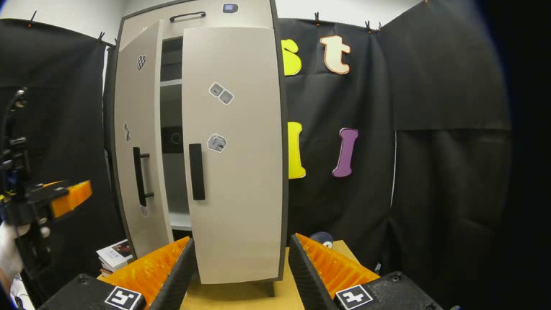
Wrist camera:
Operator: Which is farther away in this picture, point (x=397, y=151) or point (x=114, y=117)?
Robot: In terms of distance to the camera, between point (x=397, y=151) and point (x=114, y=117) the larger belongs to point (x=397, y=151).
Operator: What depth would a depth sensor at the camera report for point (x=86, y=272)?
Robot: The estimated depth of point (x=86, y=272) from the camera is 22.0 in.
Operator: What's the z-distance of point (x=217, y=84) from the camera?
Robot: The estimated depth of point (x=217, y=84) from the camera is 19.0 in.
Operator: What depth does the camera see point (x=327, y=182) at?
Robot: Relative to the camera, point (x=327, y=182) sits at a depth of 45.5 in.
